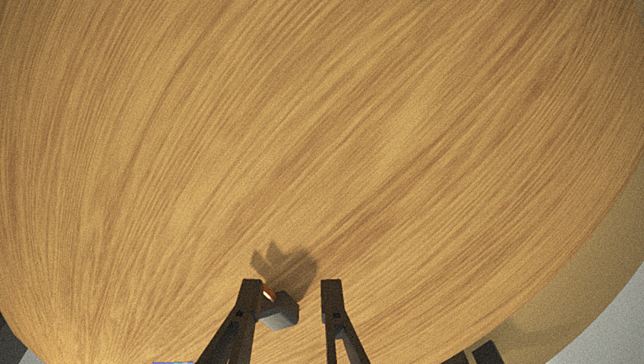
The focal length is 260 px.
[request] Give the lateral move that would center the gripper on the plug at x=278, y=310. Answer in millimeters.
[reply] 15 millimeters to the left
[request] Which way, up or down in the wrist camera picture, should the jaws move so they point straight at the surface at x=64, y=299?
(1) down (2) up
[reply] 1
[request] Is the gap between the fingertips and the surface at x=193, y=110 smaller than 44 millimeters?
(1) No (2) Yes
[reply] 1
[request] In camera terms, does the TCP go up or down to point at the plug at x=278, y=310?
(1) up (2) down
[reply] 2
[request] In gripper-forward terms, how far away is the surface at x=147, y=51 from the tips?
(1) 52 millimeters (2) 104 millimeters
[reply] 1
